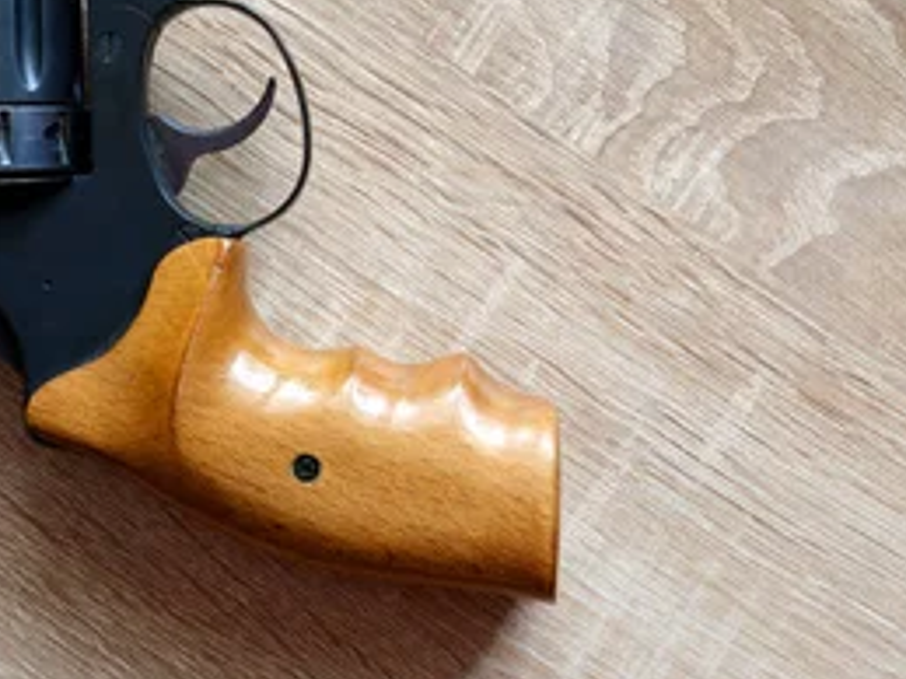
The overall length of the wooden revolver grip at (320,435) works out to 10 cm.
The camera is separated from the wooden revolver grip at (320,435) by 64 cm.
